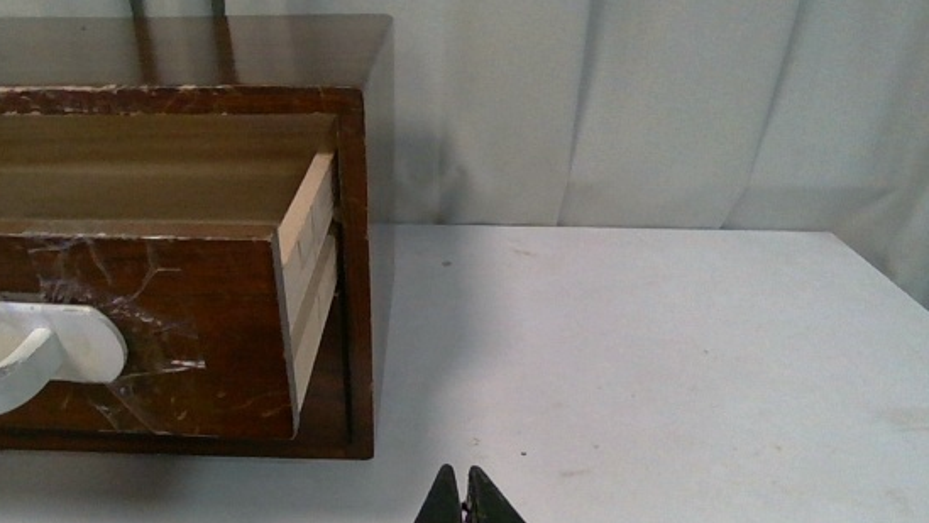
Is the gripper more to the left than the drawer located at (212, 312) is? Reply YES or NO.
NO
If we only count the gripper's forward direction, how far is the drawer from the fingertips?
about 11.0 centimetres
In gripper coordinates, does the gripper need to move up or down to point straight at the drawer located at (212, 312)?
down
